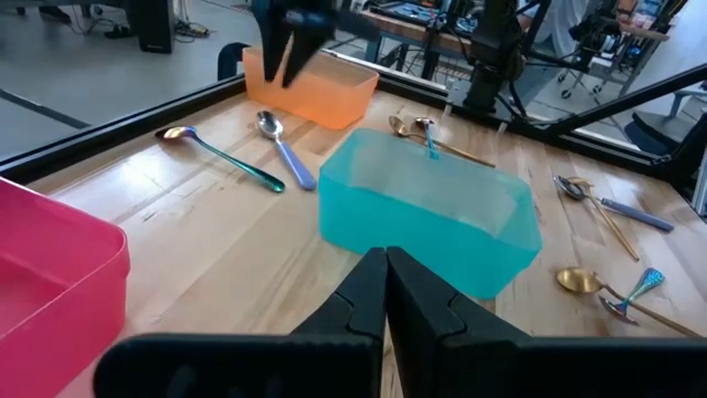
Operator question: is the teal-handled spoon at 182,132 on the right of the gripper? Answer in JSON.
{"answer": false}

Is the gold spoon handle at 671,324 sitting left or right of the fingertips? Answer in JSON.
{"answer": "right"}

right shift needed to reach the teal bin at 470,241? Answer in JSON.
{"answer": true}

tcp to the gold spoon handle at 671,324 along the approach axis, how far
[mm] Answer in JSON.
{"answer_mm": 172}

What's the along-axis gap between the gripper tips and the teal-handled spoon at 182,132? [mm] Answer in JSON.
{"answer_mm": 294}

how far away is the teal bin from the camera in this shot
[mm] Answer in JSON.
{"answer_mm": 270}

